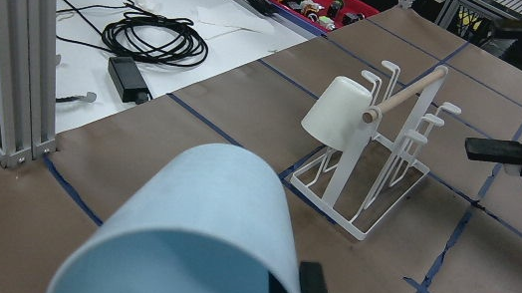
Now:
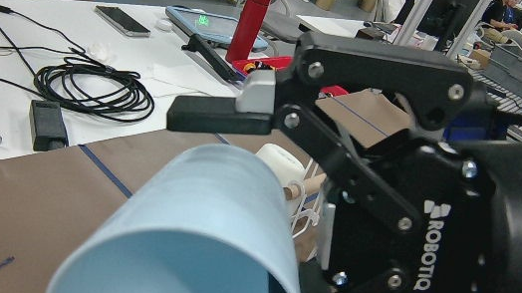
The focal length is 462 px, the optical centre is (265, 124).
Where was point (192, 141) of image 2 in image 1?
[257, 78]
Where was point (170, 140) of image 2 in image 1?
[237, 80]
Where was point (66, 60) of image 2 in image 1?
[125, 15]
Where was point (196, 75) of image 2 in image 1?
[236, 12]
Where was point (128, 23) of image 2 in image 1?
out of view
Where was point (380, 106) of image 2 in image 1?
[411, 22]
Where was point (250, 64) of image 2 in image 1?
out of view
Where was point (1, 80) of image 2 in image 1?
[74, 41]
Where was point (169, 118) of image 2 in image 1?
moved
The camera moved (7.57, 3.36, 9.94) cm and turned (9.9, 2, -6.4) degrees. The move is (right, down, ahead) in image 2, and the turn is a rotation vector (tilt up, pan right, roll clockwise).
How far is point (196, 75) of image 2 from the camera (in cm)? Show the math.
Match in image 1: (236, 12)
Lens distortion: small
Without the rotation = (236, 12) rotated by (-9.9, -2, 6.4) degrees = (229, 90)
Parallax in x = 229 - 196 = 33 px
Pixels from centre = 229 - 265 = -36 px
Depth = (focal length * move right - pixels from centre * move ahead) / parallax = (462 * 7.57 - (-36) * 9.94) / 33 = (3497.34 - (-357.84)) / 33 = 3855.18 / 33 = 116.8 cm
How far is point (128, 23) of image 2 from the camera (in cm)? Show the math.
Match in image 1: out of view, so can't triangulate
Depth: about 126.7 cm
